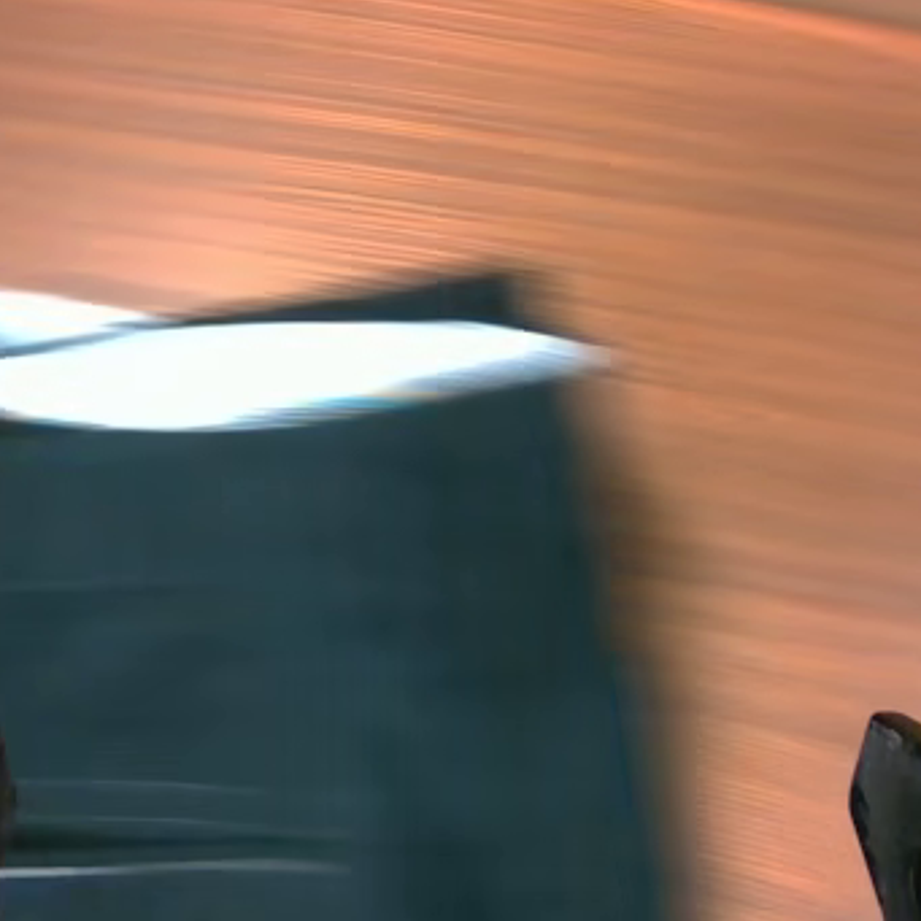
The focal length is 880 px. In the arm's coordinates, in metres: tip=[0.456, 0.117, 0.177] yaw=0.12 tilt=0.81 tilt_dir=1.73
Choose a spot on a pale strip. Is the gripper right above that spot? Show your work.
Pale strip: pixel (222, 368)
Going straight down, the gripper lands at: (460, 768)
Gap right in the image ≈ -0.086 m
Gap up in the image ≈ 0.136 m
Image right, in the arm's axes = (cos(yaw), sin(yaw)) = (cos(0.12), sin(0.12)) = (0.993, 0.120)
Image up, in the arm's axes = (-sin(yaw), cos(yaw)) = (-0.120, 0.993)
Move = gap right · image right + gap up · image up = -0.086 · (0.993, 0.120) + 0.136 · (-0.120, 0.993) = (-0.102, 0.125) m
New position = tip + move = (0.456, 0.117) + (-0.102, 0.125) = (0.354, 0.242) m
Length of the move = √((-0.102)² + 0.125²) = 0.161 m
Lined up (within 0.02 m)? 0.161 ≥ 0.02, so no
